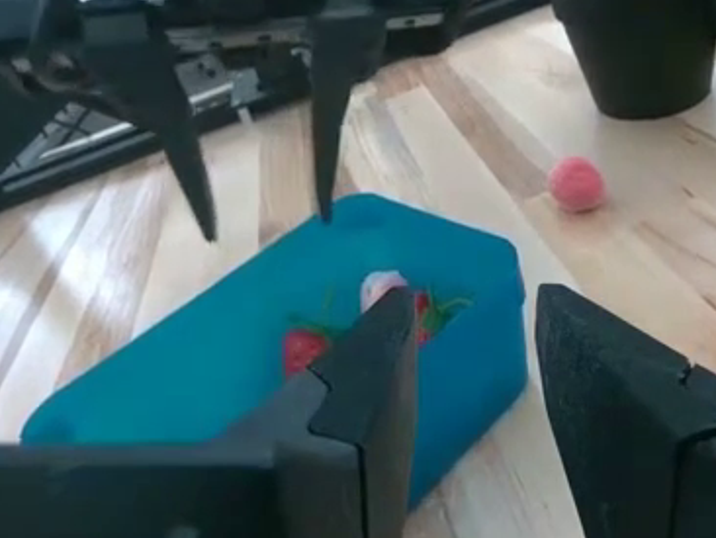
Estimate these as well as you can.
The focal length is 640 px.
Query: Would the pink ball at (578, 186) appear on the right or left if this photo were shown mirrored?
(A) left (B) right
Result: A
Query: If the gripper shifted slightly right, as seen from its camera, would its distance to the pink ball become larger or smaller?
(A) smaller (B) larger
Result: A
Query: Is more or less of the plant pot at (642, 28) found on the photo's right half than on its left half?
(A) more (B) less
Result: A
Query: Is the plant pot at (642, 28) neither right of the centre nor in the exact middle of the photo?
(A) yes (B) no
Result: B
